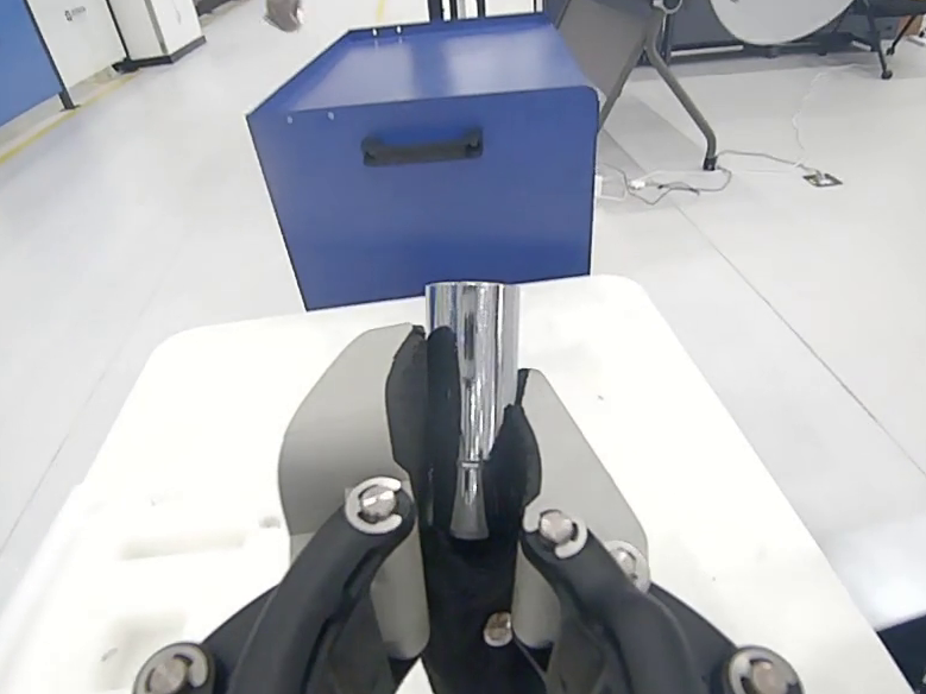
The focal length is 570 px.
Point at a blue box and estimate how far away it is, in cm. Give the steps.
Location: (424, 152)
Endpoints: (265, 178), (596, 136)
Apparent size = √((596 - 265)² + (178 - 136)²) = 334 px
True size ≈ 40.0 cm
Depth = focal length × true size / apparent size = 570 × 40.0 / 334 = 68.3 cm
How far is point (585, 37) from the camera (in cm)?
253.1
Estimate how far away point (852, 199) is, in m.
2.229
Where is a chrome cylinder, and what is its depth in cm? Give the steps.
Location: (477, 313)
Endpoints: (472, 282), (472, 538)
Apparent size = 538 - 282 = 256 px
True size ≈ 5.3 cm
Depth = focal length × true size / apparent size = 570 × 5.3 / 256 = 11.8 cm
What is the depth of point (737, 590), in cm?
38.3
